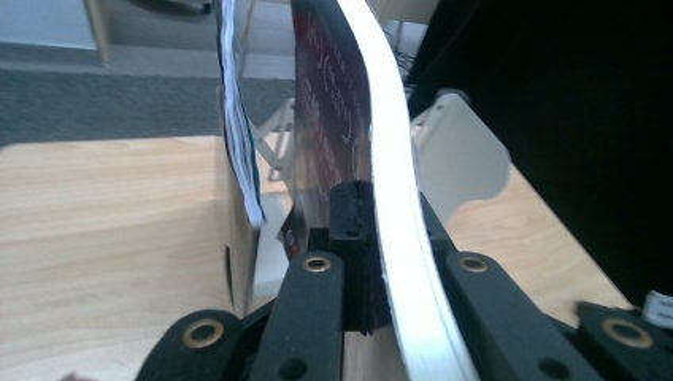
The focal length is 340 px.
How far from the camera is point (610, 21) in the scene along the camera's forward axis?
3.626 feet

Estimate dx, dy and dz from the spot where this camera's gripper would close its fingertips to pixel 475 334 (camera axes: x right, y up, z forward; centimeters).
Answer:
(1.3, -1.8, -5.4)

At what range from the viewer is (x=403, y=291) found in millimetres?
63

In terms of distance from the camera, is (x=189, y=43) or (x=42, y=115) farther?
(x=189, y=43)

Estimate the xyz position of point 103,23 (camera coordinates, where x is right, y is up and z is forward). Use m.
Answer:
(-0.926, 0.667, 1.360)

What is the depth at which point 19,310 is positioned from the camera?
30.5 centimetres

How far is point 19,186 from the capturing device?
37.3cm

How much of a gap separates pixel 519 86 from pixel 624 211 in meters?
0.633

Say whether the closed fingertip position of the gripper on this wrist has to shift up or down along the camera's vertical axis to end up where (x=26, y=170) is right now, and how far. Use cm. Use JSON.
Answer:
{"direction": "up", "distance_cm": 2.8}

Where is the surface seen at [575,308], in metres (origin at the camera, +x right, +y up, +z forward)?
(0.359, -0.179, 0.511)

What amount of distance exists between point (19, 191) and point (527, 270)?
0.672 meters

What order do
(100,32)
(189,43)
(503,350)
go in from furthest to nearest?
(189,43), (100,32), (503,350)

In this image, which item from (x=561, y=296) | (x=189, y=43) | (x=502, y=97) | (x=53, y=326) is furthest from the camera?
(x=189, y=43)

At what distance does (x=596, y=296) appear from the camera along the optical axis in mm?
541

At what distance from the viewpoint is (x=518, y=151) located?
1427 millimetres

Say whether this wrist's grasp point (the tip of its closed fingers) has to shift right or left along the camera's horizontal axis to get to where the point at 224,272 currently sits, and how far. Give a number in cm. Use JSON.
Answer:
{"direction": "left", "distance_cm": 13.5}

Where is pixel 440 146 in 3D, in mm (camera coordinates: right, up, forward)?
(147, 60, 481)

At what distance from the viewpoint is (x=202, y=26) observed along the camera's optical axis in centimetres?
179.8

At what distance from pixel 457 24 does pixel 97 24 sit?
142.6 centimetres

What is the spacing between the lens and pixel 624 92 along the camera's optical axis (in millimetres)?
1058

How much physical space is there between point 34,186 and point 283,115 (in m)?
0.288

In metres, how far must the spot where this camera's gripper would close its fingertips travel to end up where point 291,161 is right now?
0.328

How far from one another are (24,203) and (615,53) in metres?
1.491

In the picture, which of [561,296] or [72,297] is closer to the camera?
[72,297]

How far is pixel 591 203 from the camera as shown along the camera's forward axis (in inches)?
45.15

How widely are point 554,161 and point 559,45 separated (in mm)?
429

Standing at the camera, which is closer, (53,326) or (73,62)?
(53,326)
